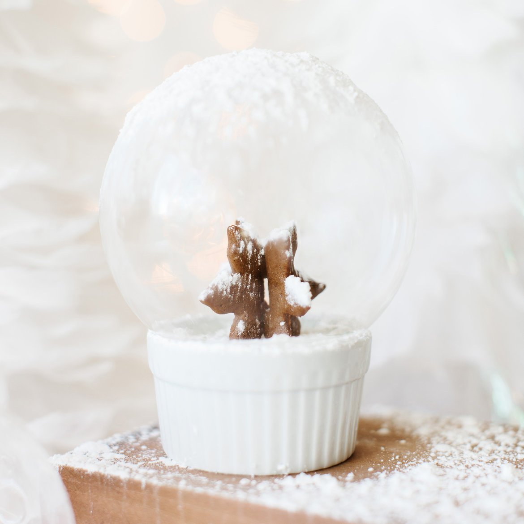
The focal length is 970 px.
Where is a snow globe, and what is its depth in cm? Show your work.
Position in the image: (210, 228)
Edge pixels: (257, 49), (260, 474)
Size in the image = sqrt((260 - 257)^2 + (474 - 49)^2) = 425 px
True size: about 16.8 cm
Depth = focal length * true size / size in the image = 970 * 16.8 / 425 = 38.3 cm
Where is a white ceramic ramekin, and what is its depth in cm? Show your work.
Position in the image: (259, 401)
Edge pixels: (157, 402), (360, 397)
Size in the image = sqrt((360 - 157)^2 + (402 - 397)^2) = 203 px
True size: about 7.8 cm
Depth = focal length * true size / size in the image = 970 * 7.8 / 203 = 37.3 cm
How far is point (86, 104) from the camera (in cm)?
46.9
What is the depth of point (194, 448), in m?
0.378
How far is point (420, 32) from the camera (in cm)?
49.9
